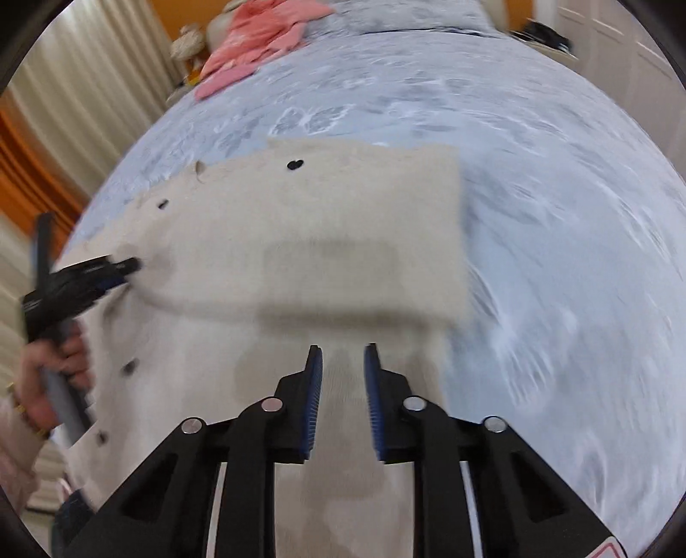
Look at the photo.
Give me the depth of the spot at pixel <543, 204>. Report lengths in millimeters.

188 millimetres

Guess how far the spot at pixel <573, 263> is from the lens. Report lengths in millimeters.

157 millimetres

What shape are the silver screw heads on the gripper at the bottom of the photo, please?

The silver screw heads are round.

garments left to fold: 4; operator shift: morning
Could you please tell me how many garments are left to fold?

4 garments

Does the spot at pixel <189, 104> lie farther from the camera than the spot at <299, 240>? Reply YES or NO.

YES

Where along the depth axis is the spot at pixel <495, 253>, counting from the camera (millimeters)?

179 millimetres

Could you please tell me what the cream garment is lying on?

A bed

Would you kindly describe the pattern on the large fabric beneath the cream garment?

It has a mottled, irregular pattern in pale blue and white.

